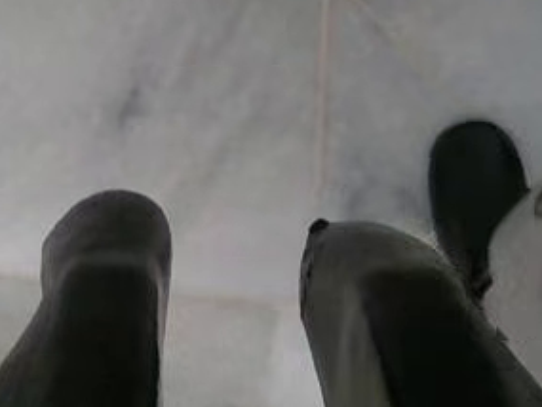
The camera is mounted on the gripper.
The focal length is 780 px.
In the real scene, the spot at pixel column 463, row 314 and the spot at pixel column 58, row 2 are separated by 642 mm, point to point.
The 3D distance between the spot at pixel column 337, row 33 and the spot at pixel column 168, row 59 comes to 144 mm.
Looking through the camera, the spot at pixel column 472, row 314 is about 79 mm away.
